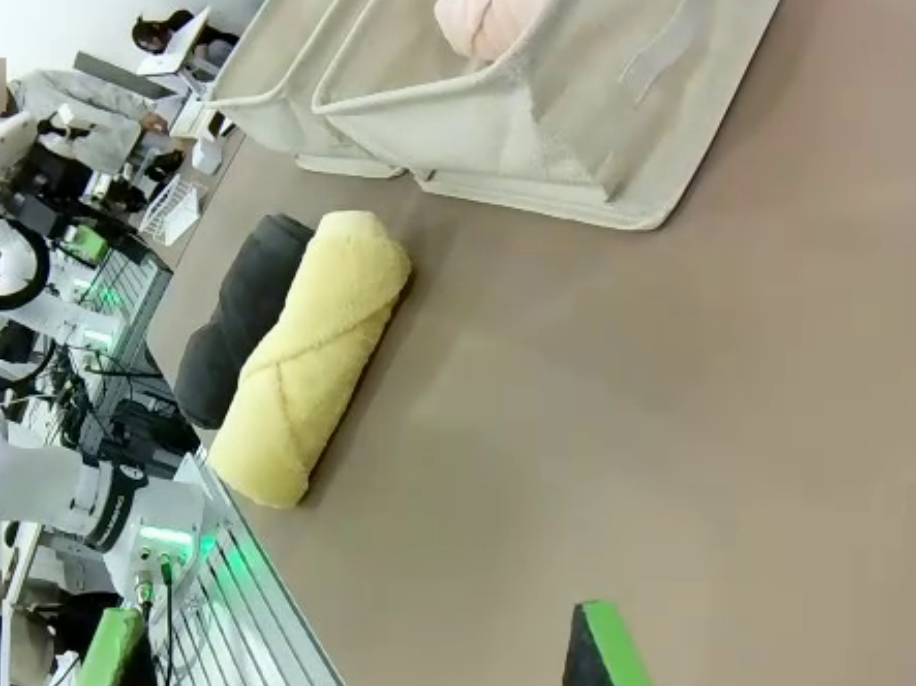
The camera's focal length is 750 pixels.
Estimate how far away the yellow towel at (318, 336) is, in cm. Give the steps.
Physical size ≈ 21.7 cm
Endpoints: (243, 493), (376, 219)
Size in pixels = √((376 - 243)² + (493 - 219)²) = 305 px
Distance from the camera = focal length × physical size / size in pixels = 750 × 21.7 / 305 = 53.4 cm
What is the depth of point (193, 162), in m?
2.112
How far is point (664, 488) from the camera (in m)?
0.321
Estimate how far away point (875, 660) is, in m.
0.217
